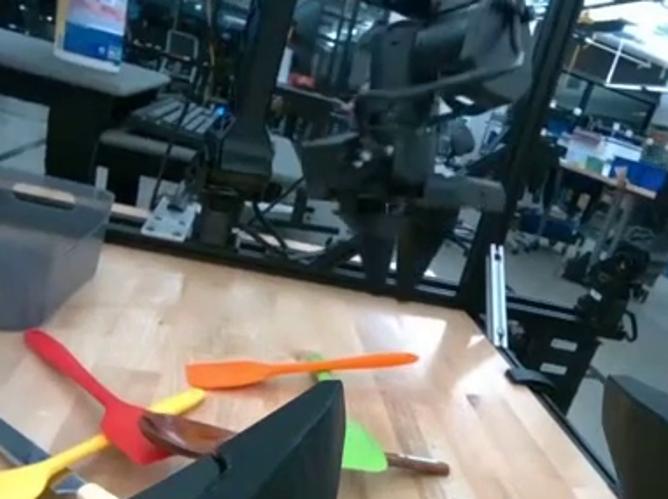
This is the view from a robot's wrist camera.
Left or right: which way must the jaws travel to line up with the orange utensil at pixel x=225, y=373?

Left

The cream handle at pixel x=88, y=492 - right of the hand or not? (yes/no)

No

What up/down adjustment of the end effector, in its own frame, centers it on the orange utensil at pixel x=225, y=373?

Down: 6.3 in

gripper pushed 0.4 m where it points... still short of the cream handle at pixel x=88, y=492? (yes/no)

No

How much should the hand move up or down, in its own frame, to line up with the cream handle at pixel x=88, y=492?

Down: 5.7 in

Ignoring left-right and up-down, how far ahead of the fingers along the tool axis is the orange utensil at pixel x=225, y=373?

12.5 in

